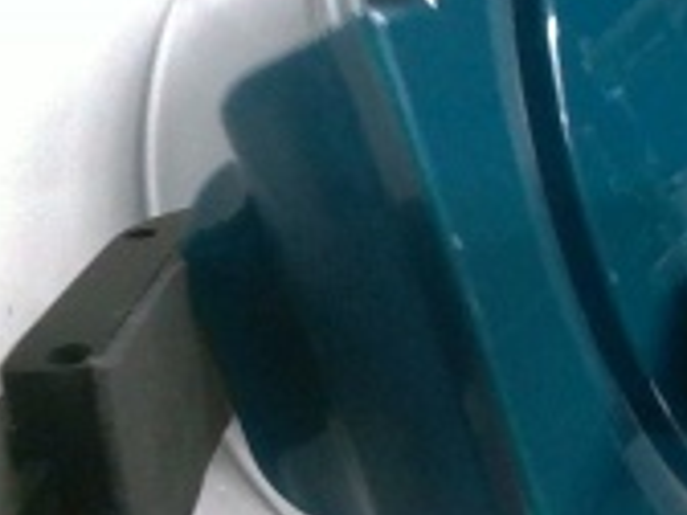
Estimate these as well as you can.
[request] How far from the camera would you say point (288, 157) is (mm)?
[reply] 71 millimetres
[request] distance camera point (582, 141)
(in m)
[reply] 0.081 metres
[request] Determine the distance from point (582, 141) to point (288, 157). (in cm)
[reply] 2.8 centimetres
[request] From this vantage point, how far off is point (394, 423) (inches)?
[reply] 2.8 inches
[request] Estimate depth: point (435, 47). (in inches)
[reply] 2.7 inches
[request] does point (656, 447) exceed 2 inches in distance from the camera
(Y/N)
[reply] Y
